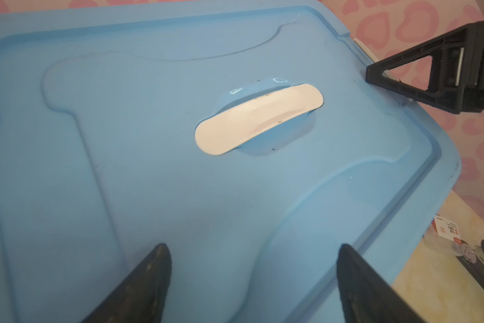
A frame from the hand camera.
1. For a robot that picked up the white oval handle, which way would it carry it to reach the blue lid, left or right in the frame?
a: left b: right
a: left
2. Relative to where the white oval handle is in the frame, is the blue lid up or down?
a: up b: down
b: down
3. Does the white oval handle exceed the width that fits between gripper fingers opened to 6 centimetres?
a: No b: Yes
a: No
